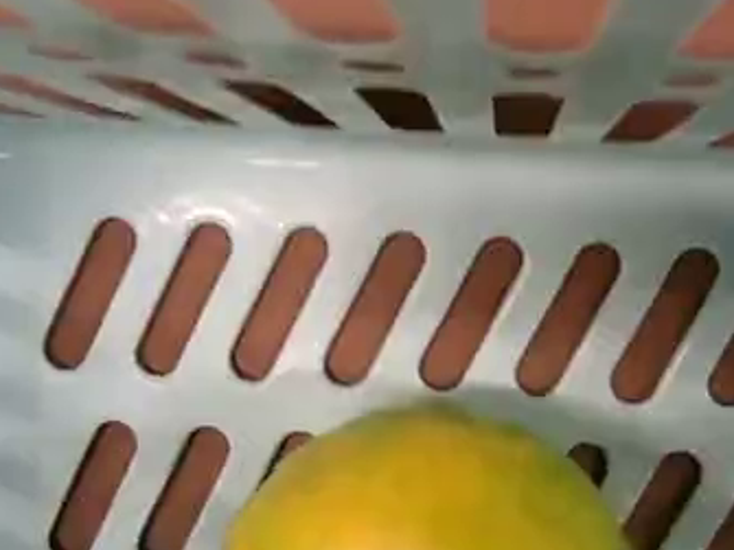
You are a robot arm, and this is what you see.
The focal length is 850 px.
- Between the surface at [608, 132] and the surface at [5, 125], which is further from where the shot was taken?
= surface at [5, 125]
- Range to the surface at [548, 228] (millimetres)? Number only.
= 185
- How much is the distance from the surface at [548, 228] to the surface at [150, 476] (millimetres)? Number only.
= 109
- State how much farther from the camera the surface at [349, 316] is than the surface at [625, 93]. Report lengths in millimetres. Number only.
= 84
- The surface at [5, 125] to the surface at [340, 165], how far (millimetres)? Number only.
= 69
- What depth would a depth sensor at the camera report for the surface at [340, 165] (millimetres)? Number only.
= 190
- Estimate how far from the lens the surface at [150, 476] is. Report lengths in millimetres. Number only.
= 206
